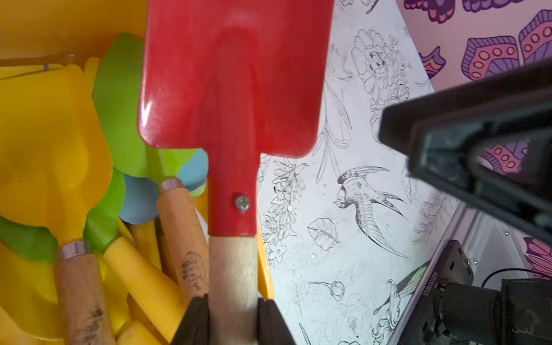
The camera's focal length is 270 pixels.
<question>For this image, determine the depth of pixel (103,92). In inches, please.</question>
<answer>Around 6.4 inches.</answer>
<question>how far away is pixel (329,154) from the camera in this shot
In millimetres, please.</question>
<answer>Around 331 millimetres.</answer>
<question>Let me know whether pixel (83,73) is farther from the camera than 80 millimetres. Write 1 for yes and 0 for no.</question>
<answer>1</answer>
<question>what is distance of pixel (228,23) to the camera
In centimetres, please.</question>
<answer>Around 9.1 centimetres.</answer>
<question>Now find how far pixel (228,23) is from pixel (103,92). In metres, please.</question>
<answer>Around 0.123 metres.</answer>
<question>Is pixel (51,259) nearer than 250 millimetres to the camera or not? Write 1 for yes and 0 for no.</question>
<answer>1</answer>
